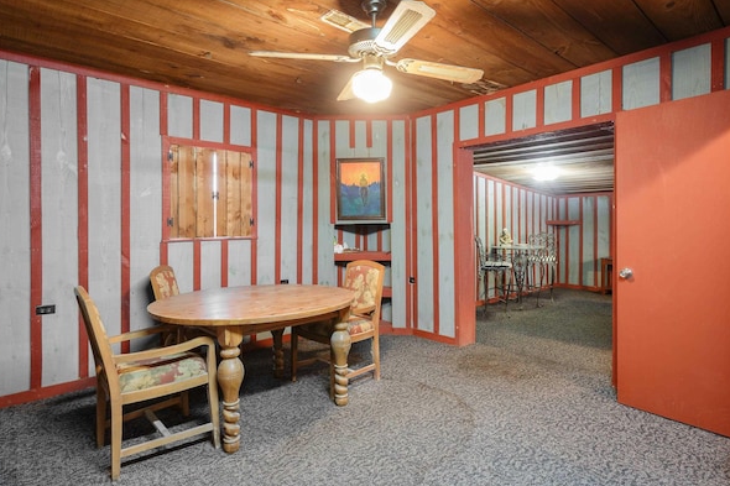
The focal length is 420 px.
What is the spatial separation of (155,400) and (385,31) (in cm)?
299

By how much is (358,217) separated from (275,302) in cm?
235

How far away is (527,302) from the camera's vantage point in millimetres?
7689

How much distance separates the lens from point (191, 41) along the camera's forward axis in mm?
2966

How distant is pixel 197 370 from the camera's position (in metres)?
2.37

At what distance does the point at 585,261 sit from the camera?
32.3ft

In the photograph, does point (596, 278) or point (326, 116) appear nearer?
point (326, 116)

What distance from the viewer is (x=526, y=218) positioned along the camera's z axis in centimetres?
929

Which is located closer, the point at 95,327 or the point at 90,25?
the point at 95,327

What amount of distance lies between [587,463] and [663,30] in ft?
9.20

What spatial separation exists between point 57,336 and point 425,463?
3.01 meters

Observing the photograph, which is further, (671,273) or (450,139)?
(450,139)

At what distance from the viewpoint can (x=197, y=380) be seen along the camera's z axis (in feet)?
7.67

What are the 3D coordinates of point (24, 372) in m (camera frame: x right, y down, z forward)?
(-2.61, 0.99, 3.12)

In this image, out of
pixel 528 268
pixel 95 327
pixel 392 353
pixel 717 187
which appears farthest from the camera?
pixel 528 268

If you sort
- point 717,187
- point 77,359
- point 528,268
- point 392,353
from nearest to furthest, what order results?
point 717,187 < point 77,359 < point 392,353 < point 528,268

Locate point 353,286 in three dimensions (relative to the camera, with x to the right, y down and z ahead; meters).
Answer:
(-0.11, 0.39, 3.75)

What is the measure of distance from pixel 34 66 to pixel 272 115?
212cm

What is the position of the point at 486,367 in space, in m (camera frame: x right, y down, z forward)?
(1.12, 1.15, 3.84)

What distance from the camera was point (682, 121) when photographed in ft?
8.95

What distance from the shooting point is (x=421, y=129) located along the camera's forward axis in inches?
192

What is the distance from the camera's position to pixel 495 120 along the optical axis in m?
4.19

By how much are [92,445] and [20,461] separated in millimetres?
336
